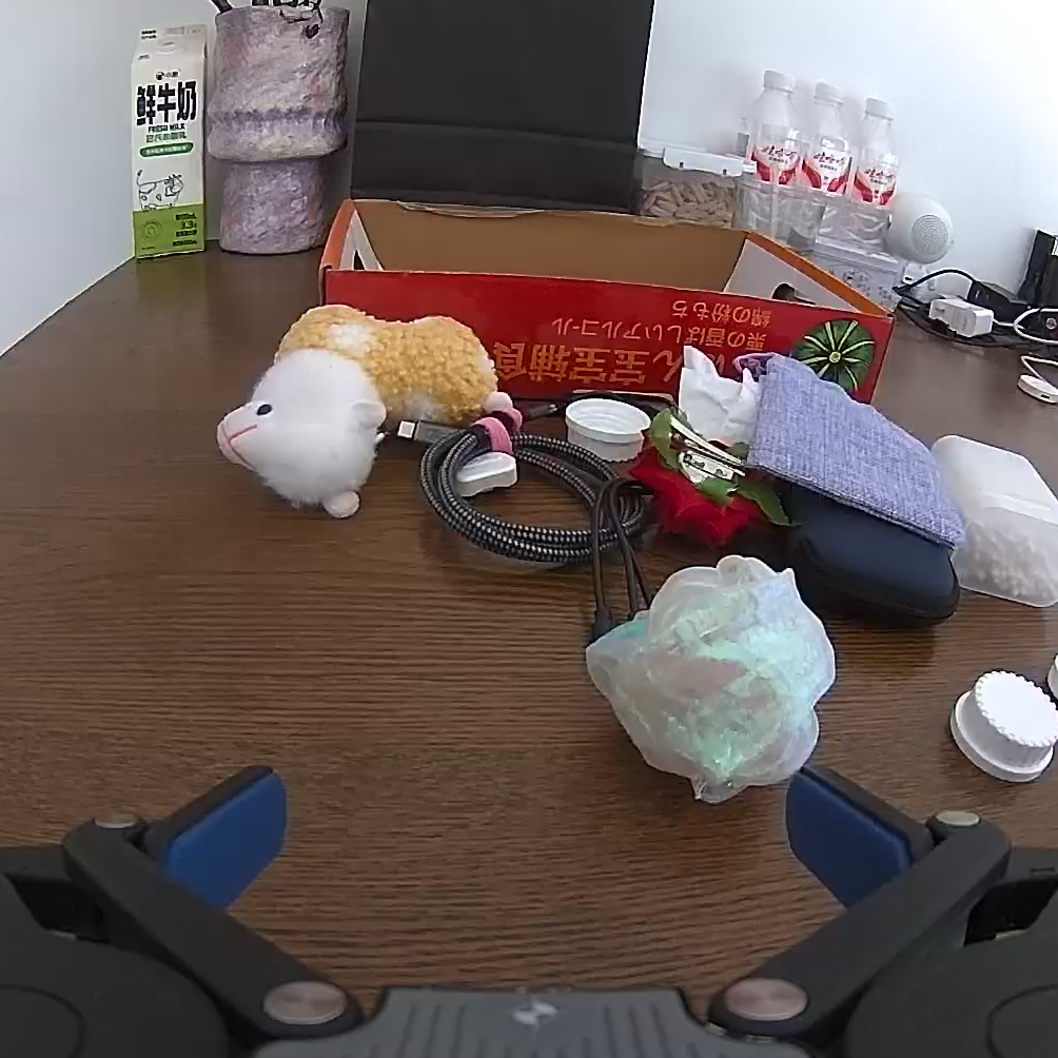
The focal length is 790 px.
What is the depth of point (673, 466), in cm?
30.5
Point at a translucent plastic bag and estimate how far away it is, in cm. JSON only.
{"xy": [716, 680], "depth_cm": 18.8}
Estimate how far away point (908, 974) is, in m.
0.060
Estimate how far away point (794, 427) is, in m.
0.315
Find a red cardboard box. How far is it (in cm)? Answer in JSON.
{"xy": [575, 298], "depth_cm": 38.6}
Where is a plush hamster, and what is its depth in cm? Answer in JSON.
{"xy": [347, 370], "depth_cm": 31.5}
